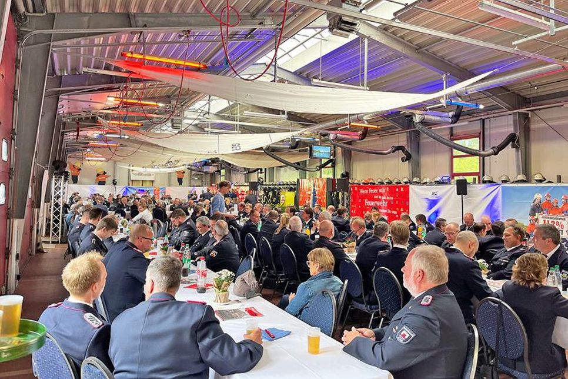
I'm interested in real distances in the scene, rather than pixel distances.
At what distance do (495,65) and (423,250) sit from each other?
874cm

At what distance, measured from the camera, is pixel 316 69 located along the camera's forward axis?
11.2 m

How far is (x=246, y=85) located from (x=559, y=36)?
5892mm

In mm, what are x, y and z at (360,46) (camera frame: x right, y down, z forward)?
(1598, -3005, 8711)

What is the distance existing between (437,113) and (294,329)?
376 inches

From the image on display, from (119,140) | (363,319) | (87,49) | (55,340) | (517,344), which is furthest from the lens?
(119,140)

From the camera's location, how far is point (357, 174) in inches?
718

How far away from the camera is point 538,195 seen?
9070mm

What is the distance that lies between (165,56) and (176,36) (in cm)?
98

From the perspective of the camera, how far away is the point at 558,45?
6293 mm

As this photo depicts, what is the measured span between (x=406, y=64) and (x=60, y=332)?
981 cm

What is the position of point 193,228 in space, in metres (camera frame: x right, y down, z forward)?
(-1.55, 0.67, 7.07)

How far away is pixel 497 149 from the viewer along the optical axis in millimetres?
11281

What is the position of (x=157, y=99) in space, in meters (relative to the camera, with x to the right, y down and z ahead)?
(-3.40, -2.41, 11.15)

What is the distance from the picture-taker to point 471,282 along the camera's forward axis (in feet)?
11.2

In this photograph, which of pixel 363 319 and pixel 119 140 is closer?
pixel 363 319

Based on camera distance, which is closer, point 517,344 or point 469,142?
point 517,344

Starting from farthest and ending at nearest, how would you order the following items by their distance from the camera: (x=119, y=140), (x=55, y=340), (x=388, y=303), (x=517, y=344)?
1. (x=119, y=140)
2. (x=388, y=303)
3. (x=517, y=344)
4. (x=55, y=340)

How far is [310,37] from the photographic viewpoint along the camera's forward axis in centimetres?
936

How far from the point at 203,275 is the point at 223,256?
1.13 metres

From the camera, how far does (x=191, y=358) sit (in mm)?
1805

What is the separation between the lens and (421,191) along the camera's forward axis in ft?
39.5

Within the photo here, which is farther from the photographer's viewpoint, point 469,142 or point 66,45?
point 469,142
